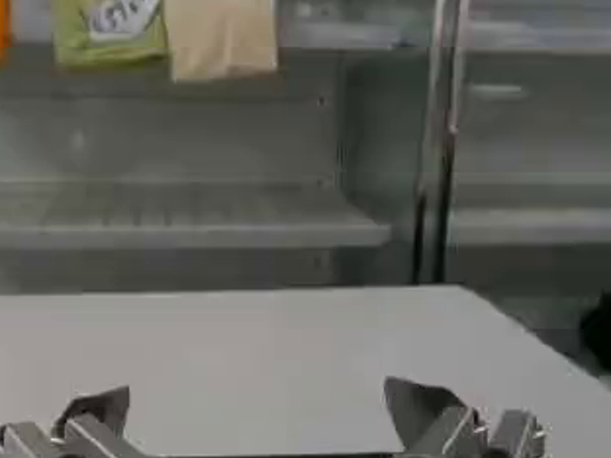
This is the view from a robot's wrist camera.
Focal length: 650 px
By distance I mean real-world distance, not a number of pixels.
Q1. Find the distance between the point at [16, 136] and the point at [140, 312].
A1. around 3.4 feet

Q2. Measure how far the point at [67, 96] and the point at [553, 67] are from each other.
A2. around 3.9 feet

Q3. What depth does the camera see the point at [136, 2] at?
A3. around 3.6 feet

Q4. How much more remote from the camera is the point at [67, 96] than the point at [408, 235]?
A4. around 0.8 feet

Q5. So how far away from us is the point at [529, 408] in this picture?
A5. around 1.5 feet

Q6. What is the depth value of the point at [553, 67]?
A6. around 5.5 feet

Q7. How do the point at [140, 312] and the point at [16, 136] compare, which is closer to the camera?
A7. the point at [140, 312]

